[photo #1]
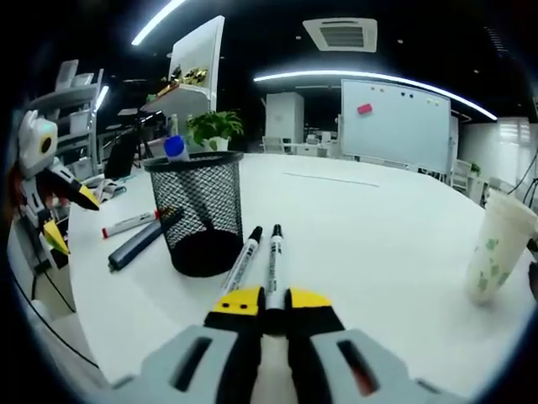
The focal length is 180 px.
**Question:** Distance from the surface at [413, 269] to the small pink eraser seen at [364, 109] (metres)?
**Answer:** 1.261 metres

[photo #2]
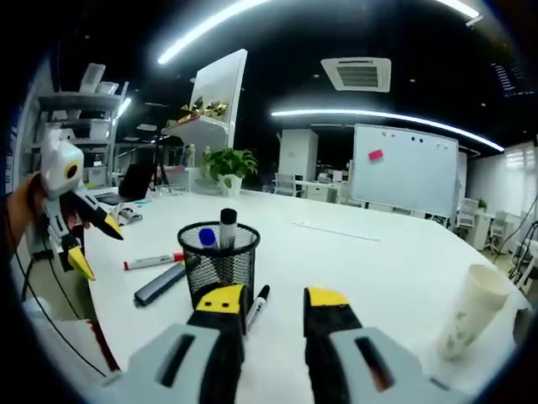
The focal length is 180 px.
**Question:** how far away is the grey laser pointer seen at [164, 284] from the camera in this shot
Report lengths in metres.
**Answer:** 0.186 metres

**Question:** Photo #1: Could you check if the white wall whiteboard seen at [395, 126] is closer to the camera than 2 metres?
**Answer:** Yes

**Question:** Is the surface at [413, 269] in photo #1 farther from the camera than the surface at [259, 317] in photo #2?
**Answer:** No

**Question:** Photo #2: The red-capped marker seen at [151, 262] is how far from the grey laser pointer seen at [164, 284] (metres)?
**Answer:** 0.076 metres

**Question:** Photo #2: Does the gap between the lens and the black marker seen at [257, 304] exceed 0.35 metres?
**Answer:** No

